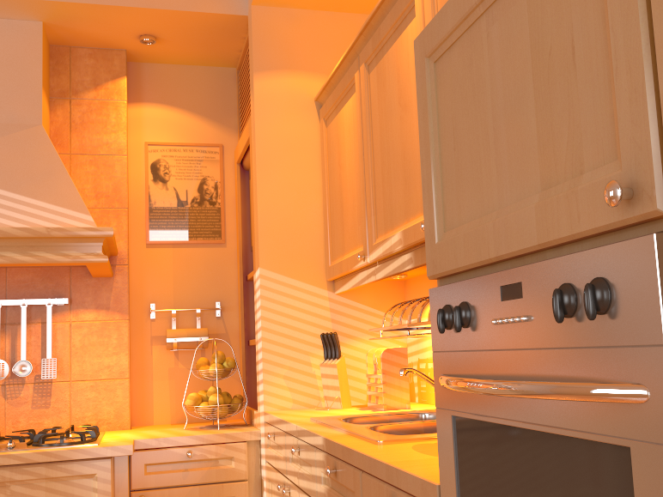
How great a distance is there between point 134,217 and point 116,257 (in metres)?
0.27

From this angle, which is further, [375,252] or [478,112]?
[375,252]

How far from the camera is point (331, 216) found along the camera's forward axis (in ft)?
9.90

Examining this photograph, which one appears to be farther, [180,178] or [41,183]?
[180,178]

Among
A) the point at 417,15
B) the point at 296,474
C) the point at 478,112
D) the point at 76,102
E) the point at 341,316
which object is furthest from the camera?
the point at 76,102

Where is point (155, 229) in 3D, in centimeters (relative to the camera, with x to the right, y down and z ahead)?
(-83, -9, 362)

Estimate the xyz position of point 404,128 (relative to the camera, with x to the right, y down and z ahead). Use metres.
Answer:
(0.21, -0.34, 2.16)

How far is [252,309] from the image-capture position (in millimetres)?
3680

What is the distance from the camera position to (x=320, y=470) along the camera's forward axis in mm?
2000

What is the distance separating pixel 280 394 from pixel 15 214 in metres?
1.21

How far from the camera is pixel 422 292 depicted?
9.63 ft

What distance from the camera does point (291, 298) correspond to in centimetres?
302

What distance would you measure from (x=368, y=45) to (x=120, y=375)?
1.83 metres

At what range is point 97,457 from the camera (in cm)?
271

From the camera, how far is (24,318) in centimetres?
325

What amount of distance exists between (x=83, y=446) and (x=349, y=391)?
98cm

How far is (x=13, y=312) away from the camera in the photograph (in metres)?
3.29

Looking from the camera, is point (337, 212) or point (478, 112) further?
point (337, 212)

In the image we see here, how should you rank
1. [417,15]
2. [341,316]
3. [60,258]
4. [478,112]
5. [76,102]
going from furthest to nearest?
[76,102], [341,316], [60,258], [417,15], [478,112]

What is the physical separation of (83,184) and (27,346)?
0.74 meters

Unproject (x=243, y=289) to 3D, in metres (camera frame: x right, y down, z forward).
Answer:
(-0.42, 0.20, 3.62)

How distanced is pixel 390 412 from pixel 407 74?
1081mm

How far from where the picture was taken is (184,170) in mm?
3693
